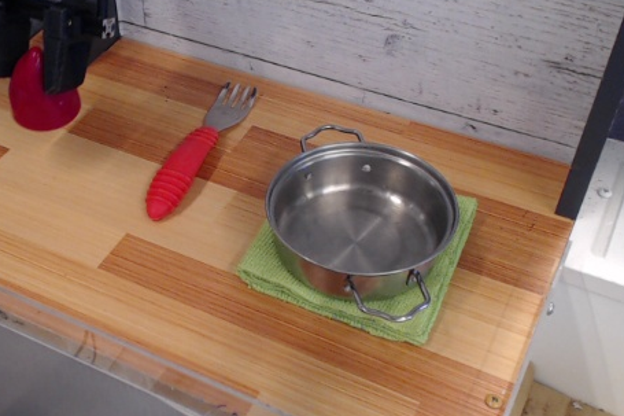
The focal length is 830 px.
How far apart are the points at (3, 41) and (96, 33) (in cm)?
6.8
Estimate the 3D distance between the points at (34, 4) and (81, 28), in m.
0.034
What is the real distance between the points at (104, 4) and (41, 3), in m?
0.041
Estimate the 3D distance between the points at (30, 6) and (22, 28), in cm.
2.8
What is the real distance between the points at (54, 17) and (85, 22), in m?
0.017
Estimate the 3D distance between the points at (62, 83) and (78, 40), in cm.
2.5
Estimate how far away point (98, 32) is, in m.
0.445
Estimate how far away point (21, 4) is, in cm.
46.8
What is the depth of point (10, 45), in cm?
48.6
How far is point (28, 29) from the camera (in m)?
0.494
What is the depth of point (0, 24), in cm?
47.4
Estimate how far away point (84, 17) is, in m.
0.447
